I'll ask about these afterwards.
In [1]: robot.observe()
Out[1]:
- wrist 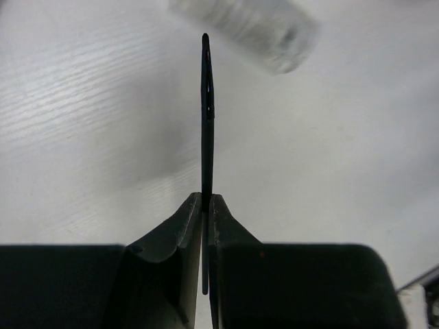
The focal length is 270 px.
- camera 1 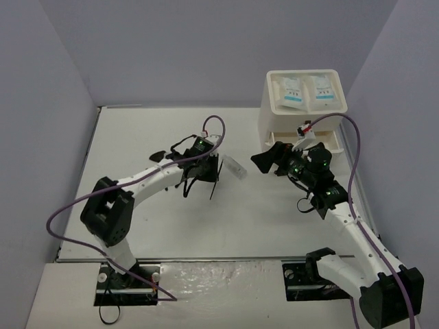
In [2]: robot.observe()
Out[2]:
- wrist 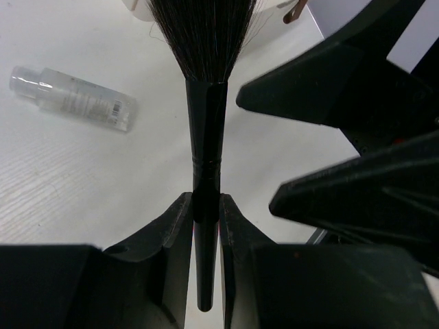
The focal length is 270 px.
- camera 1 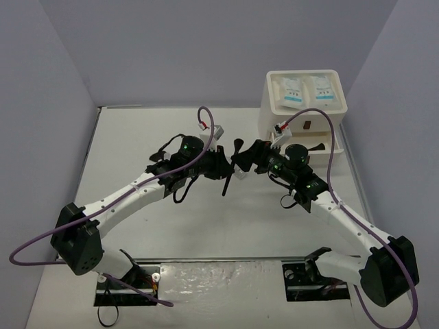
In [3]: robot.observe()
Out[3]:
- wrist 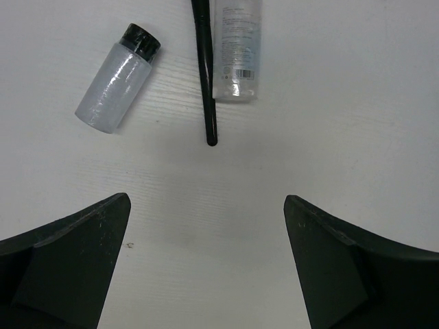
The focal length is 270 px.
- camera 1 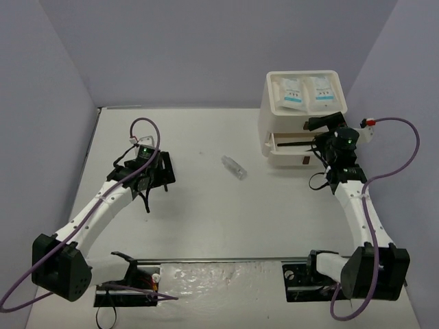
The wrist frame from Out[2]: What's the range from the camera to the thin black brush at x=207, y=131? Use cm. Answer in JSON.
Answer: {"estimate_cm": 12.0}
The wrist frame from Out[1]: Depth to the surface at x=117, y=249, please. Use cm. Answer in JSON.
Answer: {"estimate_cm": 4.0}
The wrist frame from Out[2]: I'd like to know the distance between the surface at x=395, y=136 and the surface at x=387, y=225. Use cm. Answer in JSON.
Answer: {"estimate_cm": 7.0}
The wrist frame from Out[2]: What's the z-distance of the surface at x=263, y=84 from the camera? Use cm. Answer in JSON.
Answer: {"estimate_cm": 14.7}
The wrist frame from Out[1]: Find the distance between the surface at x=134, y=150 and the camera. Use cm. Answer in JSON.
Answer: {"estimate_cm": 20.1}
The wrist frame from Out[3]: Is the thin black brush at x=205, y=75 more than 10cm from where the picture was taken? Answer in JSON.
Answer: {"estimate": true}
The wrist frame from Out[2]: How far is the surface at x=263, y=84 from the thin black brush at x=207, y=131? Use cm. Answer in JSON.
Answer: {"estimate_cm": 5.0}
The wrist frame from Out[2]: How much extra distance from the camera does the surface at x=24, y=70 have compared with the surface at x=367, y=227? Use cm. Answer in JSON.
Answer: {"estimate_cm": 15.8}
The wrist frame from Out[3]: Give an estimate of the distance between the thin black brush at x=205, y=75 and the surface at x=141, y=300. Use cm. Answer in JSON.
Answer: {"estimate_cm": 23.9}
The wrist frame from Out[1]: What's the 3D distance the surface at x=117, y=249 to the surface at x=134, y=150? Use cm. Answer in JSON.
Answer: {"estimate_cm": 16.9}
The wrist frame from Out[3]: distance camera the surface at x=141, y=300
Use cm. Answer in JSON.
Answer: {"estimate_cm": 28.4}
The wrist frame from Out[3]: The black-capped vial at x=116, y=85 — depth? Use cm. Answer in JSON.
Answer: {"estimate_cm": 21.7}
